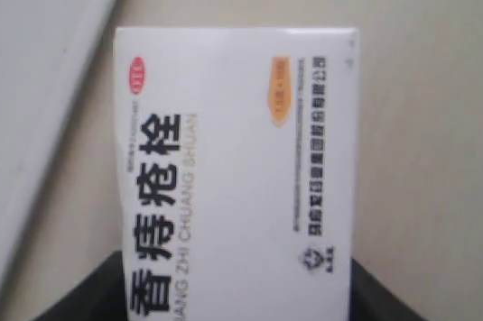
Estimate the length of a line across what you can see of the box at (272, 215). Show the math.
Physical size ≈ 4.5 cm
Edges: (123, 215), (353, 215)
Apparent size = 353 - 123 = 230 px
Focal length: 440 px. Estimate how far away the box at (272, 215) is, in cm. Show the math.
Distance = focal length * physical size / apparent size = 440 * 4.5 / 230 = 8.6 cm
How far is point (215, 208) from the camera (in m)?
0.087
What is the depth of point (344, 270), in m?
0.086
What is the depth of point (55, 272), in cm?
13.9
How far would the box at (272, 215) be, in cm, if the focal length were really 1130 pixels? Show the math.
Distance = focal length * physical size / apparent size = 1130 * 4.5 / 230 = 22.1 cm
